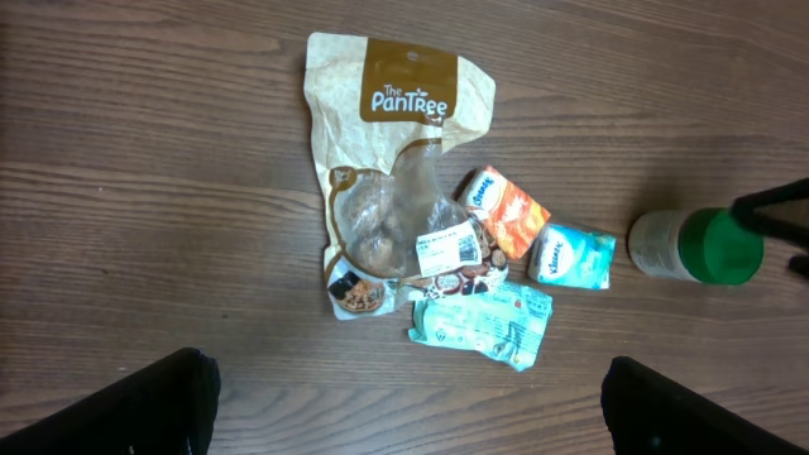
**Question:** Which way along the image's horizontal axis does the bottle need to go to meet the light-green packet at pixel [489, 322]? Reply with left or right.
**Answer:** left

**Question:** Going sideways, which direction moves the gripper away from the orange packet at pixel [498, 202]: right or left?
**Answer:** left

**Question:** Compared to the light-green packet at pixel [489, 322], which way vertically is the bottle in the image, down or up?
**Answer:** up

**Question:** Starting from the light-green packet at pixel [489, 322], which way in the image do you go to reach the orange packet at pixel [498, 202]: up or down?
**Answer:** up

